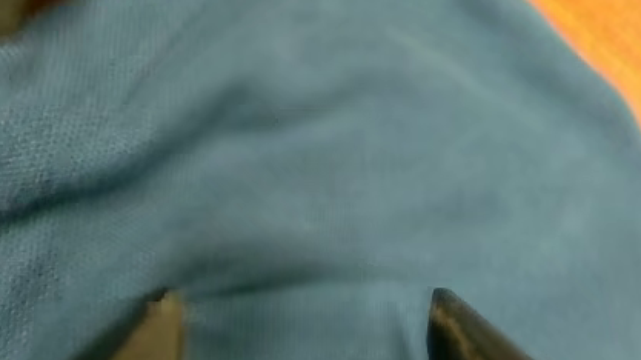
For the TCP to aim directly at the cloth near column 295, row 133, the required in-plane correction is zero centimetres to the left and two centimetres up.
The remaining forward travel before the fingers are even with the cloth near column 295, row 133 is four centimetres.
